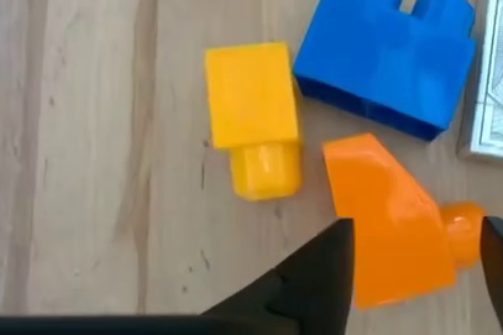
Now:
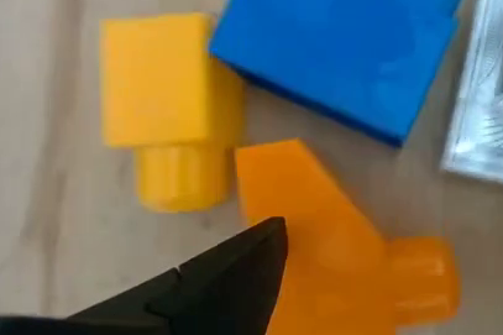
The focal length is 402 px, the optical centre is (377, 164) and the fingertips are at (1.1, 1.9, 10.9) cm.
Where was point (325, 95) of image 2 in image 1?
[387, 100]
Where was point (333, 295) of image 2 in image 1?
[407, 248]
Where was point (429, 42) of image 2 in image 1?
[459, 59]
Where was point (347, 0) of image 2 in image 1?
[396, 31]
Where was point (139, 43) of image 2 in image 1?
[238, 66]
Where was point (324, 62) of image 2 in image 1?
[383, 76]
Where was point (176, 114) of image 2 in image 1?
[272, 119]
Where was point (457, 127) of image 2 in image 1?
[478, 121]
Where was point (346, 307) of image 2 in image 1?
[417, 256]
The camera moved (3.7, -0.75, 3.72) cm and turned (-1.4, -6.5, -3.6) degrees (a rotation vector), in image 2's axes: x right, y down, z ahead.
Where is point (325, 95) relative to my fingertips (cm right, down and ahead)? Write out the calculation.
In image 1: (387, 100)
Lens distortion: small
Corrected for the turn = (387, 100) rotated by (1.4, 6.5, 3.6) degrees = (437, 91)
Shift in x = 437 - 325 = 112 px
Pixels from centre = 437 - 377 = 60 px
Depth = (focal length × move right - pixels from centre × move ahead) / shift = (402 × 3.7 - 60 × 3.72) / 112 = (1487.4 - 223.2) / 112 = 1264.2 / 112 = 11.3 cm
Right of the camera = (x - centre x) × depth / focal length = (325 - 377) × 11.3 / 402 = -1.5 cm
Down from the camera = (y - centre y) × depth / focal length = (95 - 164) × 11.3 / 402 = -1.9 cm
From the fingertips = (right, down, depth) - fingertips = (-1.5, -1.9, 11.3) - (1.1, 1.9, 10.9) = (-2.6, -3.8, 0.4) cm
Between the fingers? no
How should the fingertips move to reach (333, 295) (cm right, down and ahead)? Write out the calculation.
In image 1: (407, 248)
Lens distortion: small
Corrected for the turn = (407, 248) rotated by (1.4, 6.5, 3.6) degrees = (448, 242)
Shift in x = 448 - 333 = 115 px
Pixels from centre = 448 - 377 = 71 px
Depth = (focal length × move right - pixels from centre × move ahead) / shift = (402 × 3.7 - 71 × 3.72) / 115 = (1487.4 - 264.12) / 115 = 1223.28 / 115 = 10.6 cm
Right of the camera = (x - centre x) × depth / focal length = (333 - 377) × 10.6 / 402 = -1.2 cm
Down from the camera = (y - centre y) × depth / focal length = (295 - 164) × 10.6 / 402 = 3.5 cm
From the fingertips = (right, down, depth) - fingertips = (-1.2, 3.5, 10.6) - (1.1, 1.9, 10.9) = (-2.3, 1.6, -0.3) cm
Between the fingers? maybe
